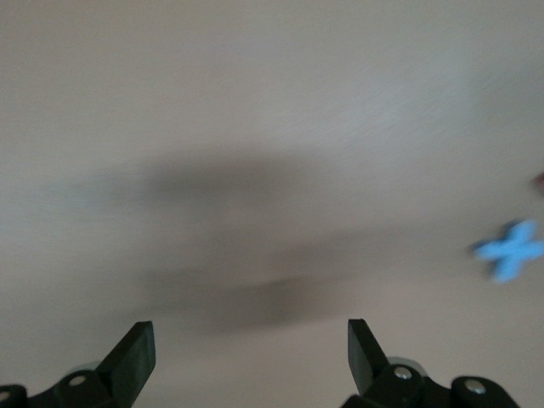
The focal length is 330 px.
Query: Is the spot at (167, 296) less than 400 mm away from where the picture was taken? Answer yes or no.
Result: Yes
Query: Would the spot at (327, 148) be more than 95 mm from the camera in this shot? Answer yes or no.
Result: Yes
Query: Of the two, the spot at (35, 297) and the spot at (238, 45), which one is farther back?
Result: The spot at (35, 297)
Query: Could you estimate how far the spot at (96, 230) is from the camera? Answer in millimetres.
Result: 222 mm
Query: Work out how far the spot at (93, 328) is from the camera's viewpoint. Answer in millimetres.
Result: 233 mm
